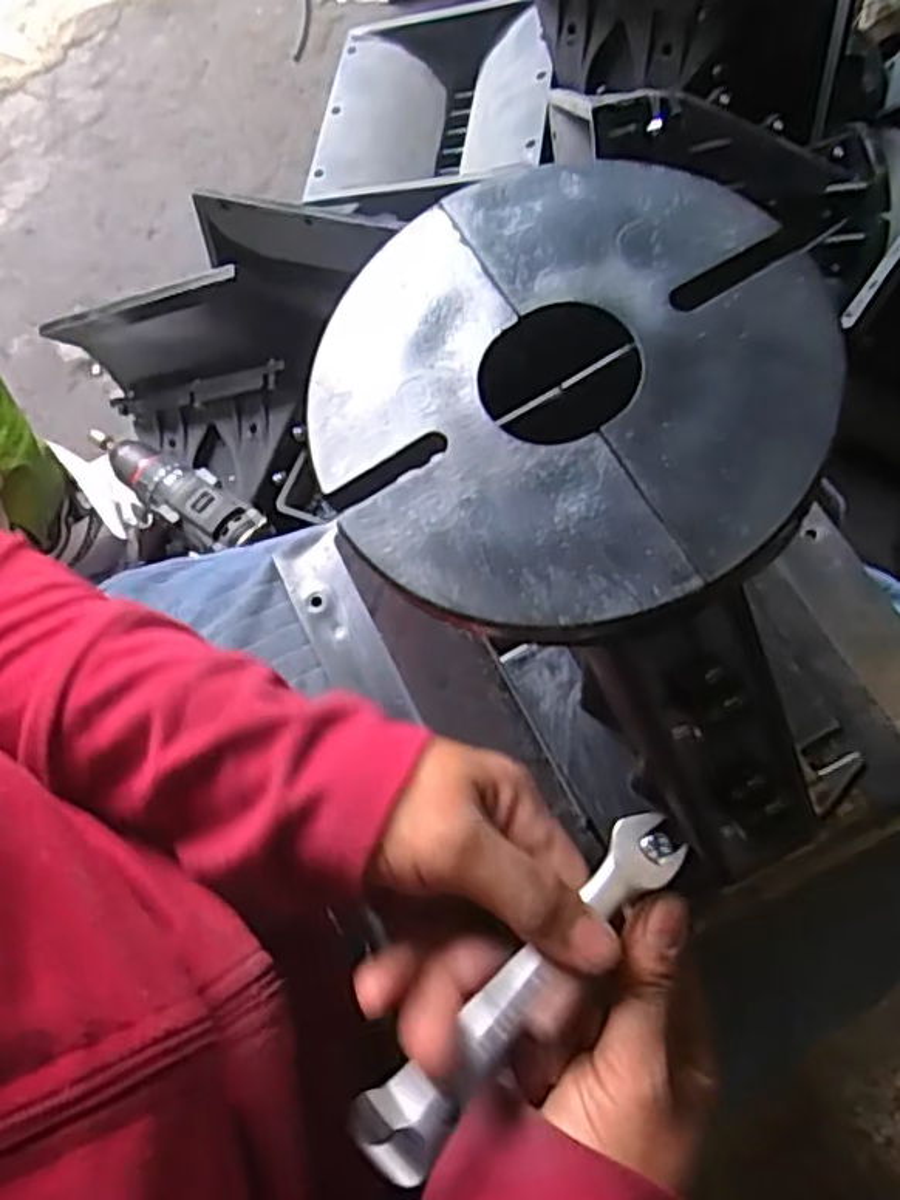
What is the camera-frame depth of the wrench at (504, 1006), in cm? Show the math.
Edges: (659, 814), (370, 1163)
Actual size across the view ~ 14.4 cm
Size in the image = sqrt((659 - 370)**2 + (1163 - 814)**2) = 453 px
Focal length ~ 900 px
Distance = focal length * actual size / size in the image = 900 * 14.4 / 453 = 28.6 cm
